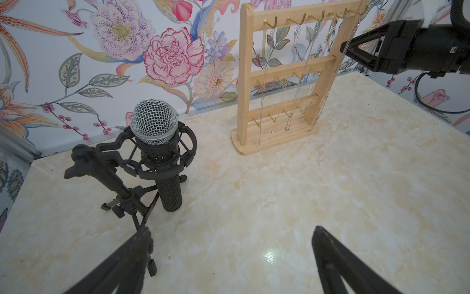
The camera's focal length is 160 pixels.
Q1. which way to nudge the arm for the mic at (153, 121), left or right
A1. left

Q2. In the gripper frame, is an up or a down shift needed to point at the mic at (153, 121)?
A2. up

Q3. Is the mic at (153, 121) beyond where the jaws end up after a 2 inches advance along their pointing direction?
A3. yes

